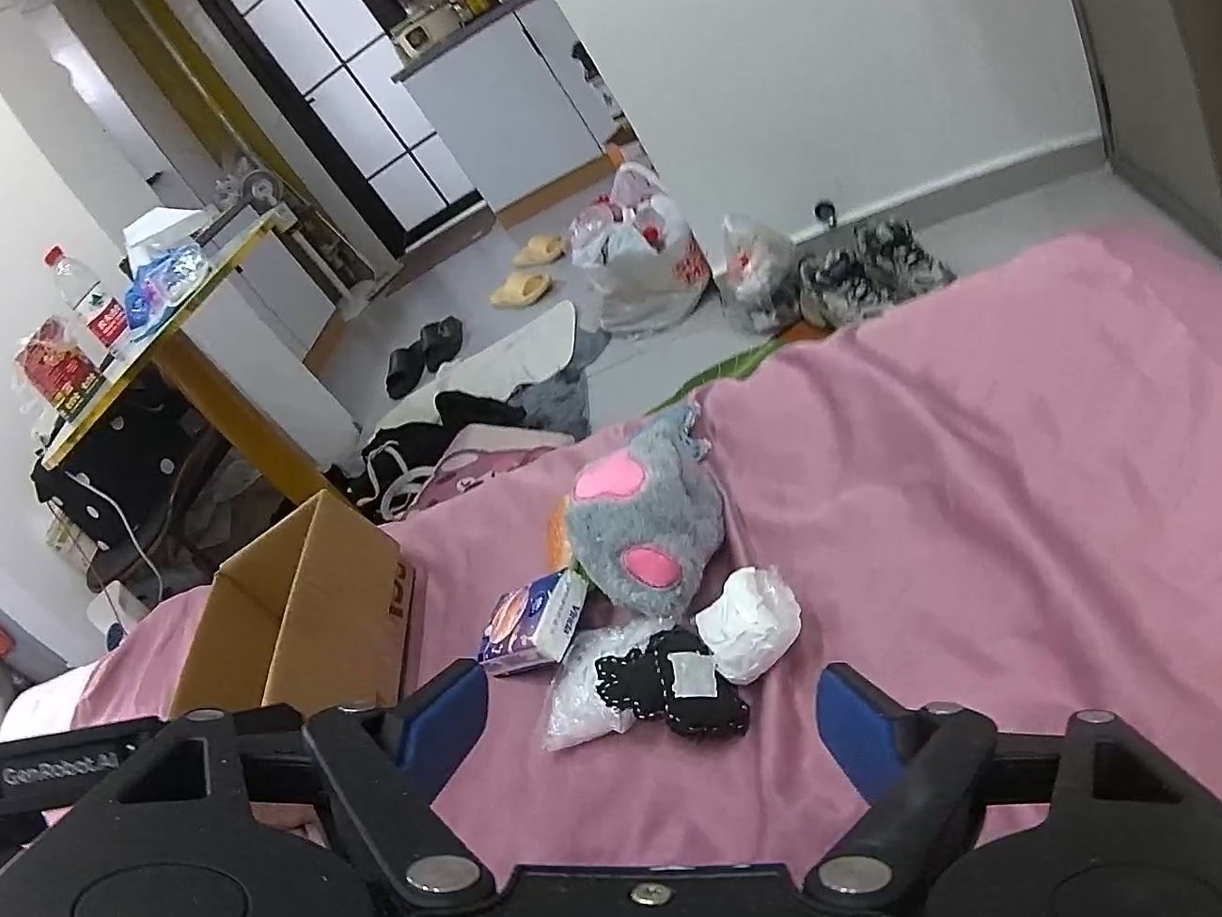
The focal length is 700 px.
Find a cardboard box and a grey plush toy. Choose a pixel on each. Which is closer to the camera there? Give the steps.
Cardboard box: pixel (304, 619), depth ~ 37.0 cm
Grey plush toy: pixel (643, 516), depth ~ 32.7 cm
Depths: 32.7 < 37.0
Closer: grey plush toy
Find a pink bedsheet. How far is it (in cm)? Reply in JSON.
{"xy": [1066, 482], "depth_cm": 27.6}
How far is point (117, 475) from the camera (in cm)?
114.2
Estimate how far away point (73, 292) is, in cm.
73.1
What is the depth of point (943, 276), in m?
1.03
